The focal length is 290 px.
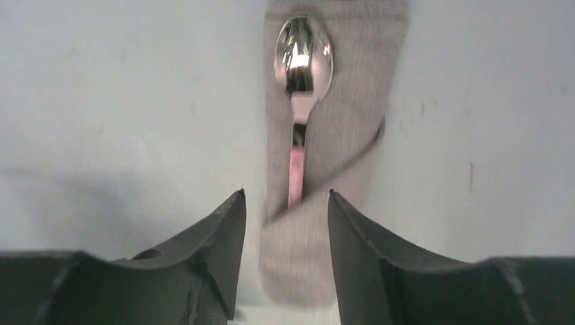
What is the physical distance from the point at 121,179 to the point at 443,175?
1.028ft

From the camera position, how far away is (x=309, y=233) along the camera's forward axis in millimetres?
266

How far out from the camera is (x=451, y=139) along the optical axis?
23.0 centimetres

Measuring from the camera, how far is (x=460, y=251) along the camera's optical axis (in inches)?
10.56

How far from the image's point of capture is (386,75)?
21.0 centimetres

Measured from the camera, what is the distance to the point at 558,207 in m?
0.236

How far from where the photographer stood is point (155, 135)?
278 millimetres

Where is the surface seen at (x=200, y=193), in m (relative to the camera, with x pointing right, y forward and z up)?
(-0.091, 0.296, -0.031)

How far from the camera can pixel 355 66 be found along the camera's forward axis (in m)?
0.206

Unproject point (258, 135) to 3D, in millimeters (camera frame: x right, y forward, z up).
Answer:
(-28, 259, 24)

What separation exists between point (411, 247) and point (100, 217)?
0.363m

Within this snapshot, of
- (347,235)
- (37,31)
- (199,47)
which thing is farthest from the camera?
(37,31)

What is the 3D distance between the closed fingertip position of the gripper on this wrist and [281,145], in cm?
11.3

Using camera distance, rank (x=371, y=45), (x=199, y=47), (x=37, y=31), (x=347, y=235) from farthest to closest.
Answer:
(x=37, y=31) → (x=199, y=47) → (x=371, y=45) → (x=347, y=235)

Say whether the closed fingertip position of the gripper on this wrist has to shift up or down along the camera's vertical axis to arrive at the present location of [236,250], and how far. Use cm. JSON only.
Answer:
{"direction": "down", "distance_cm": 1.8}

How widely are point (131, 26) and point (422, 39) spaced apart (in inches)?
9.02

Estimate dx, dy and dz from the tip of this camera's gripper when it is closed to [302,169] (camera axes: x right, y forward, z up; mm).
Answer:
(12, 102, 11)

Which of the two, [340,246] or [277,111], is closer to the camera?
[340,246]

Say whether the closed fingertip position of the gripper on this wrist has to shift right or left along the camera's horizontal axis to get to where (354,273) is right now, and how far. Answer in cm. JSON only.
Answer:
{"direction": "right", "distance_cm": 2.1}

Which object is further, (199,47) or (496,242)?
(496,242)

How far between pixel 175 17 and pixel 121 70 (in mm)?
73

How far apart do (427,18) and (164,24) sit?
20.0 centimetres

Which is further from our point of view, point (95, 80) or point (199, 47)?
point (95, 80)

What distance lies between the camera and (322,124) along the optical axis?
0.235 meters

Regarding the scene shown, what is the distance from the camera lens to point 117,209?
12.84 inches

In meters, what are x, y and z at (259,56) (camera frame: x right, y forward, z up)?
(-0.024, 0.231, 0.084)

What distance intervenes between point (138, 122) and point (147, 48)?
7.0cm
